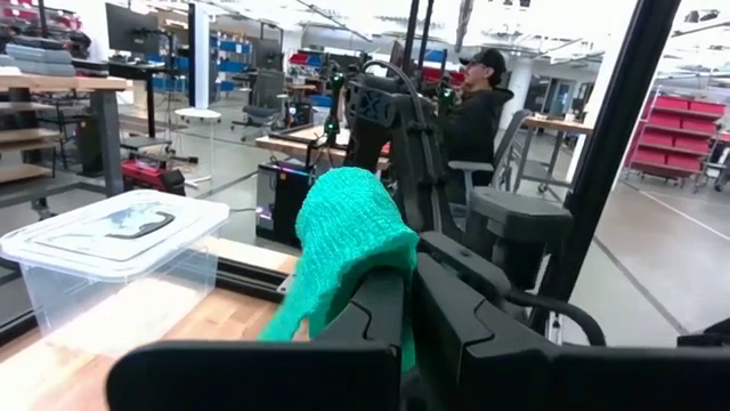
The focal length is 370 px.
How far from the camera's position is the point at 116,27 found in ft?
11.864

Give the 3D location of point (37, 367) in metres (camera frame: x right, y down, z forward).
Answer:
(-0.425, 0.204, 0.471)

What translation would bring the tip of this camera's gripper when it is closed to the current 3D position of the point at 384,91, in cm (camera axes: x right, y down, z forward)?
(1.1, -15.5, 32.1)

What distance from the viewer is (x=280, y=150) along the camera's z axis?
2.224 meters

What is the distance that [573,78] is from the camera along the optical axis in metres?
4.432

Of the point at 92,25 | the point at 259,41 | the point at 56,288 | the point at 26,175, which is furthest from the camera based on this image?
the point at 259,41

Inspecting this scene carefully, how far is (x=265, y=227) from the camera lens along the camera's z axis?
274.7cm

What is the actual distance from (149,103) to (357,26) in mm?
2652

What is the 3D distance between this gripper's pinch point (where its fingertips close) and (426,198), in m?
0.273

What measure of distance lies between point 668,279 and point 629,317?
1031mm

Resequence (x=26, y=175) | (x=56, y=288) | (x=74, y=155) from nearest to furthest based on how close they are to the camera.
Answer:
(x=56, y=288)
(x=26, y=175)
(x=74, y=155)

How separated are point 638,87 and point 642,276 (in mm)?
3220

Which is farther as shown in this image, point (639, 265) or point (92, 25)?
point (92, 25)

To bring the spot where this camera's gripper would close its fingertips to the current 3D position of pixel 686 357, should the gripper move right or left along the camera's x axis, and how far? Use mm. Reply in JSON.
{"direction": "right", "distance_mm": 20}

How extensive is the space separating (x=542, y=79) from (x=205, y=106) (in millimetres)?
3892

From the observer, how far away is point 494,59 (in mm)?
2162

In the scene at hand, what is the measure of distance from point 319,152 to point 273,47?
3.358m

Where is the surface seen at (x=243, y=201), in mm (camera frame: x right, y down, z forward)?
(-1114, -63, 3323)

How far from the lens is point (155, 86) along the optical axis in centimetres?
443.2

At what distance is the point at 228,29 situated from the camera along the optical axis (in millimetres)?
4937

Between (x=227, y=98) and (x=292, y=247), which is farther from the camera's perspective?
(x=227, y=98)

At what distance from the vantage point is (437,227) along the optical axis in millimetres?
362

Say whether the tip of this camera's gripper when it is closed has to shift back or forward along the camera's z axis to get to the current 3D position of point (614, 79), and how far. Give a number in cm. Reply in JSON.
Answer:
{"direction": "forward", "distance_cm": 35.7}

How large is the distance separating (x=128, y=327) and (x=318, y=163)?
184.4cm

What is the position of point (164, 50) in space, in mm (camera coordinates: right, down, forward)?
(-2260, -1760, 4083)

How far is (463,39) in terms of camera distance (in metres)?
4.562

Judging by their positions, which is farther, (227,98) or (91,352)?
(227,98)
